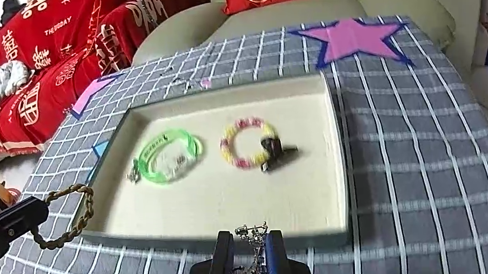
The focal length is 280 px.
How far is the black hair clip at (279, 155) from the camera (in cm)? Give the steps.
Actual span ≈ 3.0 cm
Endpoints: (279, 138), (279, 167)
Span in pixels = 167 - 138 = 29 px
Distance = focal length * actual span / span in pixels = 280 * 3.0 / 29 = 29.0 cm
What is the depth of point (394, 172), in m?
0.25
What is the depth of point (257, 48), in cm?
46.7
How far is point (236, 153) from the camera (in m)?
0.31
